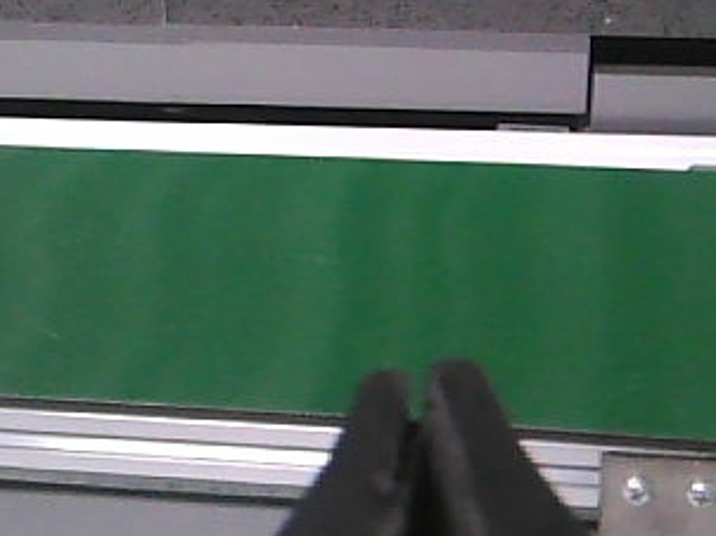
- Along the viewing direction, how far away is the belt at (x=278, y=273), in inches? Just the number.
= 14.7
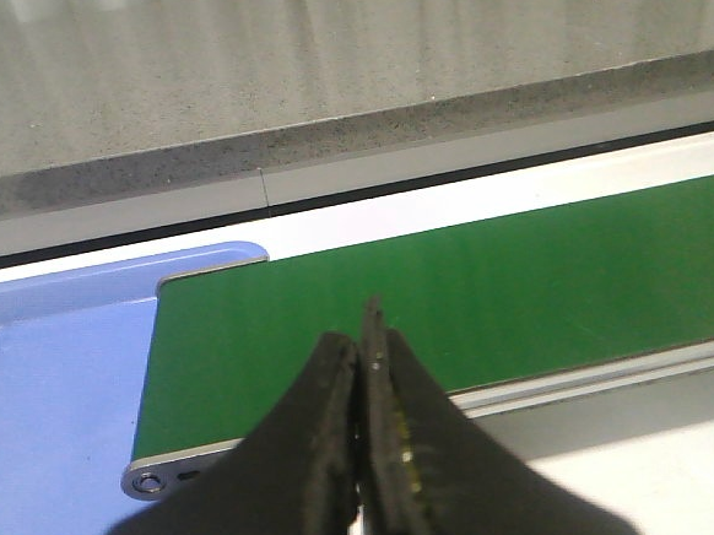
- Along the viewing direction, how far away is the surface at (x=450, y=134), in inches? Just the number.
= 23.4
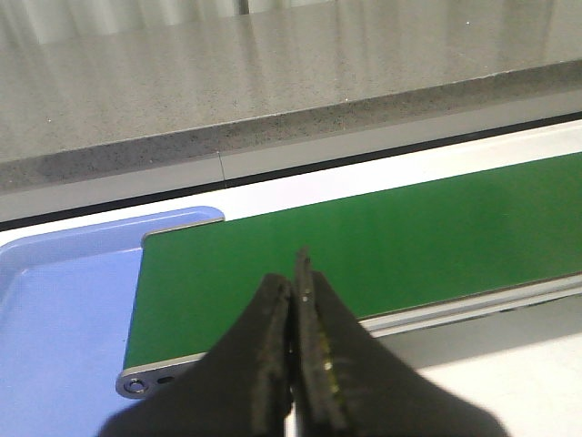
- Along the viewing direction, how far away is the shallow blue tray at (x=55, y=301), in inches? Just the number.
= 18.1
